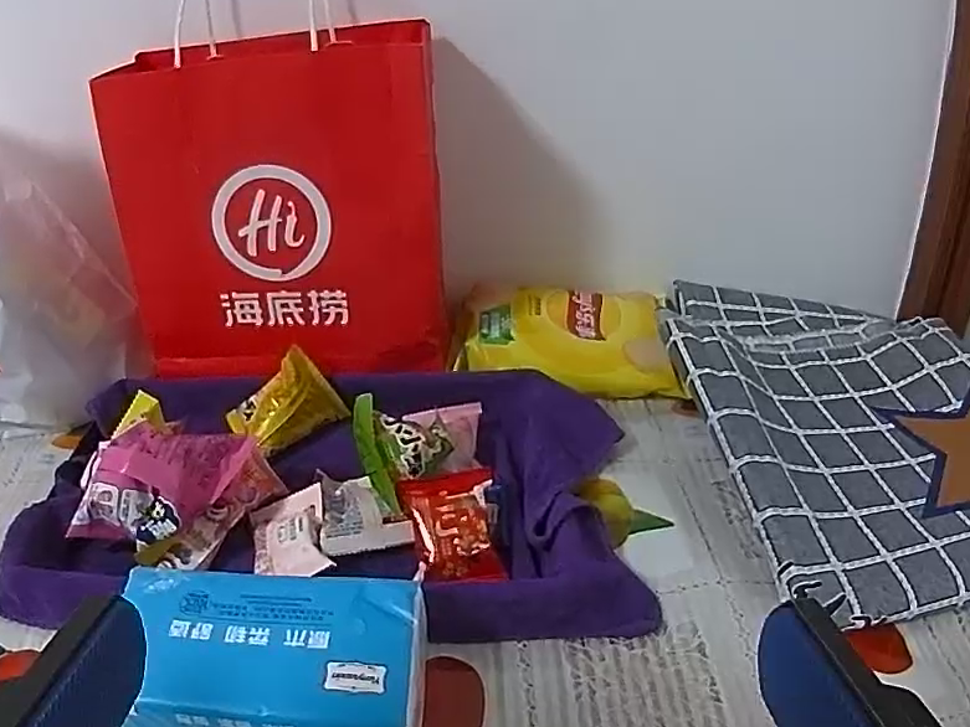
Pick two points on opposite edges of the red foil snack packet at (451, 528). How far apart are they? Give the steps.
Actual size: about 4.3 cm
Edges: (415, 534), (491, 523)
Apparent size = sqrt((491 - 415)^2 + (534 - 523)^2) = 77 px
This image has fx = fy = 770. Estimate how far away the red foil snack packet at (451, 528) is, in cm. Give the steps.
Depth = focal length * actual size / apparent size = 770 * 4.3 / 77 = 43.0 cm
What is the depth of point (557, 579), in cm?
38.4
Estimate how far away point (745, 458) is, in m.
0.448
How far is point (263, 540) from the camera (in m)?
0.442
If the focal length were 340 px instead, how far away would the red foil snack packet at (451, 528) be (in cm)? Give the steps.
Depth = focal length * actual size / apparent size = 340 * 4.3 / 77 = 19.0 cm
